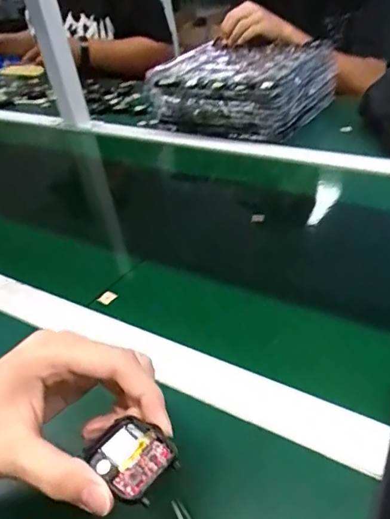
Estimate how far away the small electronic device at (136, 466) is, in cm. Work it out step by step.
Edge pixels: (90, 443), (148, 506)
Real size ≈ 4.6 cm
Size in the image = √((148 − 90)² + (506 − 443)²) = 86 px
Focal length ≈ 470 px
Depth = focal length × real size ÷ size in the image = 470 × 4.6 ÷ 86 = 25.1 cm
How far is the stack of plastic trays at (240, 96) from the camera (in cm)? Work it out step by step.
Edge pixels: (143, 89), (335, 88)
Real size ≈ 36.6 cm
Size in the image = √((335 − 143)² + (89 − 88)²) = 192 px
Depth = focal length × real size ÷ size in the image = 470 × 36.6 ÷ 192 = 89.6 cm
